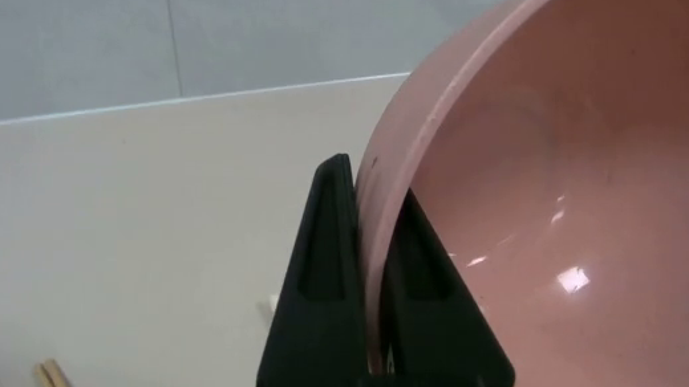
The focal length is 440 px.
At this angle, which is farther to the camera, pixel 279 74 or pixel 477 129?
pixel 279 74

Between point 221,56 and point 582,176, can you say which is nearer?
point 582,176

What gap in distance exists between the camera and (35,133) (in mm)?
564

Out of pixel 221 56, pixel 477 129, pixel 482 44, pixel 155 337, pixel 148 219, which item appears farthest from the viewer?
pixel 221 56

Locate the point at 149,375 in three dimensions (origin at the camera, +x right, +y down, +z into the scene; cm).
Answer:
(-15.6, 14.5, 33.8)

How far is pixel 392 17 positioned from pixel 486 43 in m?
0.666

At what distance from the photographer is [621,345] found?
15.3 cm

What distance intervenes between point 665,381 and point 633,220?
0.175ft

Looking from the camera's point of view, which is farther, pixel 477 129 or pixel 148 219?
pixel 148 219

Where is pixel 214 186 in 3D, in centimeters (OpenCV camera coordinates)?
(-16.0, -0.9, 52.8)

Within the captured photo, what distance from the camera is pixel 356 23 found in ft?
2.216

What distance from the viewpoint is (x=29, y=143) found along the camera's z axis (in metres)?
0.553

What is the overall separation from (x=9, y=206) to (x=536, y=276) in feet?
1.772

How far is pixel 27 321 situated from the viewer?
363 mm

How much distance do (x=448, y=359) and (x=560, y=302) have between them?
11.3 cm

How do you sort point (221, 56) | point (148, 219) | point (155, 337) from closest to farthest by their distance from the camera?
point (155, 337) < point (148, 219) < point (221, 56)

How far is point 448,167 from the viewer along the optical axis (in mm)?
143

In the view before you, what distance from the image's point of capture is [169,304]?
39.1 centimetres

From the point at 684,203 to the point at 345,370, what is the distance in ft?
0.483

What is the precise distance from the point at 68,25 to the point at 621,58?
23.44 inches

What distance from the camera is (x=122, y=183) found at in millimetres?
516

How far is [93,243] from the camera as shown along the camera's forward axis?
0.440 meters

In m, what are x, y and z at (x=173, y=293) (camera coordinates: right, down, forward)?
(-0.161, 0.094, 0.401)
